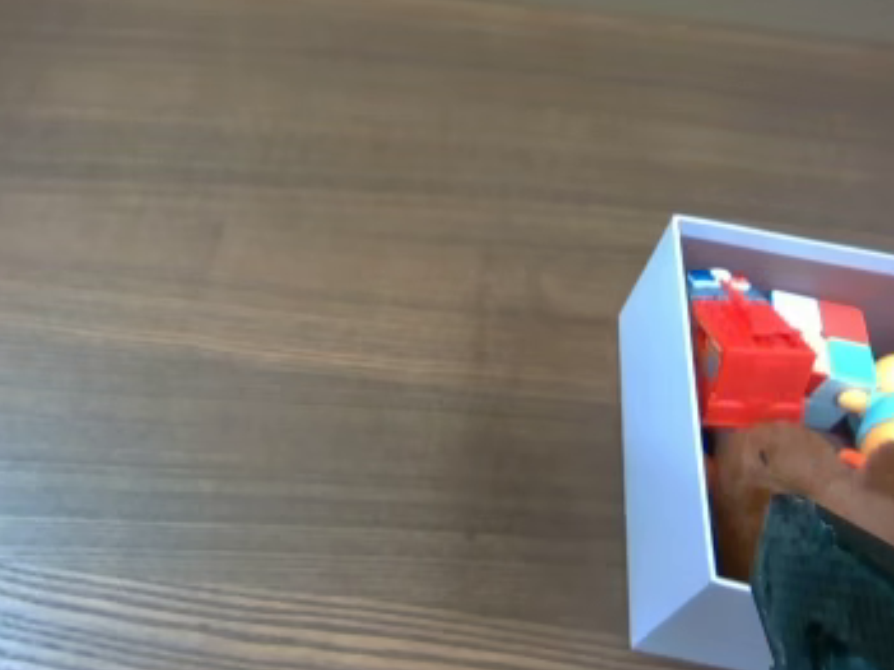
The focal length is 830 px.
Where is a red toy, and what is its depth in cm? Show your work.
Location: (755, 355)
Endpoints: (748, 297), (760, 421)
Size in pixels = √((760 − 748)² + (421 − 297)²) = 125 px
True size ≈ 5.9 cm
Depth = focal length × true size / size in pixels = 830 × 5.9 / 125 = 39.2 cm
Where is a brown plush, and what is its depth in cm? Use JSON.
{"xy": [773, 457], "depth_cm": 36.4}
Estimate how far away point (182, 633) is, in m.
0.36
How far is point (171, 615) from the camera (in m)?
0.37
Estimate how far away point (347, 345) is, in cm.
46.8
